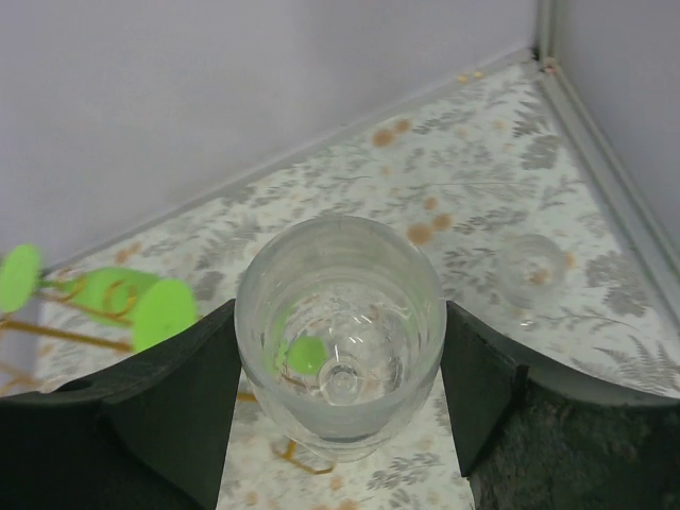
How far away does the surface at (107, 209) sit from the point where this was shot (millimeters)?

The camera is 851 mm from the surface at (107, 209).

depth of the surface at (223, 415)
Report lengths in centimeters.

12.1 cm.

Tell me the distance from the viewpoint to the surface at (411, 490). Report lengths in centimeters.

Close to 53.6 cm.

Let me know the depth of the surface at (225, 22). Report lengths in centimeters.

Maybe 55.9 cm.

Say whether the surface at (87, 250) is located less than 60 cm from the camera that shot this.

No.

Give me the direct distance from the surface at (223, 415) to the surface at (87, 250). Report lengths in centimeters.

roughly 99.9 cm

